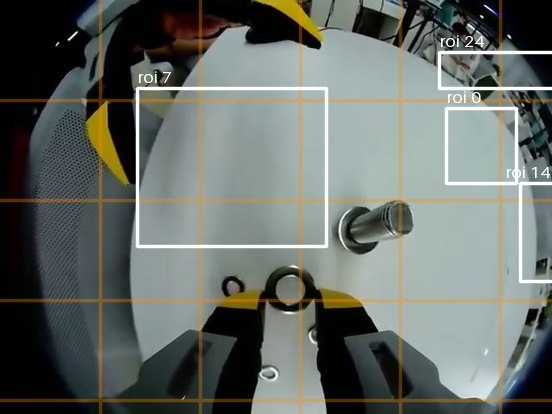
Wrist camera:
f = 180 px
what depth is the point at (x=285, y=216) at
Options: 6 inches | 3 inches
6 inches

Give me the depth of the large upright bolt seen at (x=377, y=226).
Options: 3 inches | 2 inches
3 inches

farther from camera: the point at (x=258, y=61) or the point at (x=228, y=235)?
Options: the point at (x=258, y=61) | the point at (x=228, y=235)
the point at (x=258, y=61)

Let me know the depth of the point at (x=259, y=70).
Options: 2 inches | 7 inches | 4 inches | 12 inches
7 inches

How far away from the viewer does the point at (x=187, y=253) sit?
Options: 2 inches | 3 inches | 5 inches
5 inches

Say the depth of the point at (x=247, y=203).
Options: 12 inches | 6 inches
6 inches

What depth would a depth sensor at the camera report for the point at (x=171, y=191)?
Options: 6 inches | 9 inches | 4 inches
6 inches

